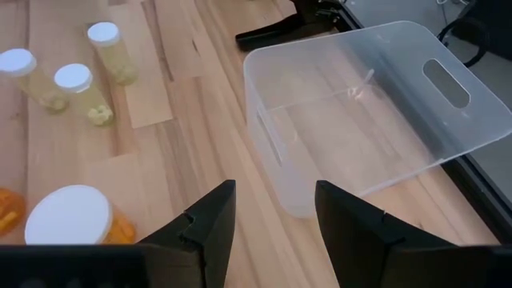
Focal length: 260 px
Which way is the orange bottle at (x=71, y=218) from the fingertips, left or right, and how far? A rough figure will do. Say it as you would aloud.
Twelve centimetres left.
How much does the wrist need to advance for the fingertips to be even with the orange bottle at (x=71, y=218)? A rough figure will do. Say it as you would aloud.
Three centimetres.
